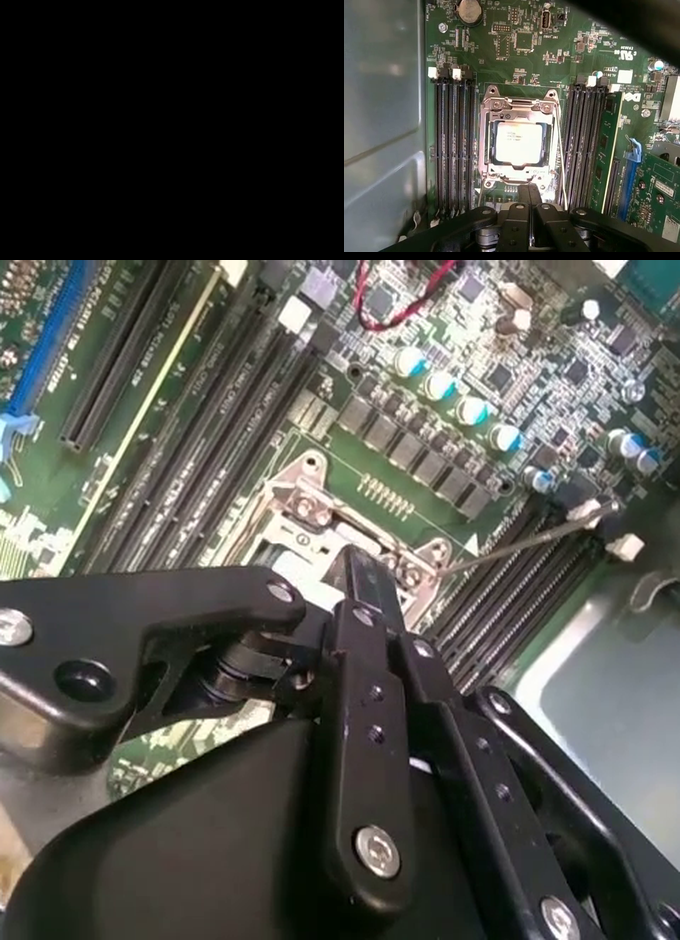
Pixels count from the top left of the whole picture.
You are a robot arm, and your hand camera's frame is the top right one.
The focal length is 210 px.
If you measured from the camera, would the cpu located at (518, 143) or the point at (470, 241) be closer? the point at (470, 241)
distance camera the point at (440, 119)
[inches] around 7.7 inches
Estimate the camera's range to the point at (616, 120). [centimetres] around 16.9 centimetres
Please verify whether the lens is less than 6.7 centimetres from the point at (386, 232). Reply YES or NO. NO
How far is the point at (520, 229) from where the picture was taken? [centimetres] around 9.0 centimetres
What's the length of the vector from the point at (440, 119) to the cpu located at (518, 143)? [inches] around 3.0 inches
